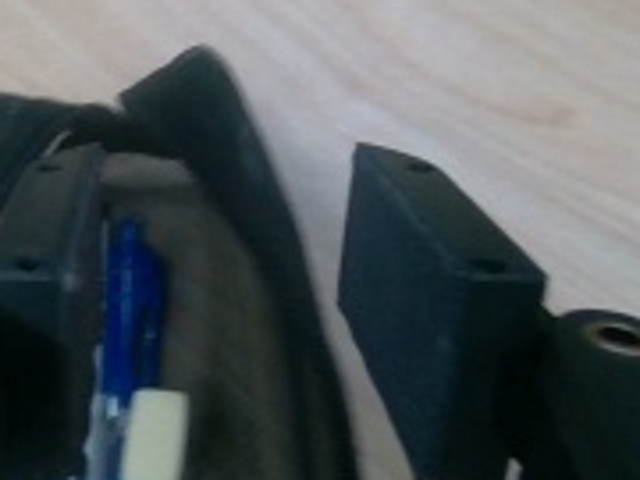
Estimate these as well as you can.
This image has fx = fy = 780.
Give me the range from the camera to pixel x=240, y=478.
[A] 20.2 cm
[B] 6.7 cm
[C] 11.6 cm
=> A
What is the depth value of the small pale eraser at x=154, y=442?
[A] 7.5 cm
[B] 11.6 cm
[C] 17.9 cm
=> C
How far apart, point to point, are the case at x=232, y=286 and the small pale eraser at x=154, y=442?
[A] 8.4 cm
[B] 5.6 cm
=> B
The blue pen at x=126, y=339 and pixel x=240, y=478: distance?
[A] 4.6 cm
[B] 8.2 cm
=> A
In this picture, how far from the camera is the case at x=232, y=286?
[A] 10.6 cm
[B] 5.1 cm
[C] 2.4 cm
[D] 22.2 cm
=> D
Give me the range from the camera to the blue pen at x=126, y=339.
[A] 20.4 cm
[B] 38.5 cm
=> A
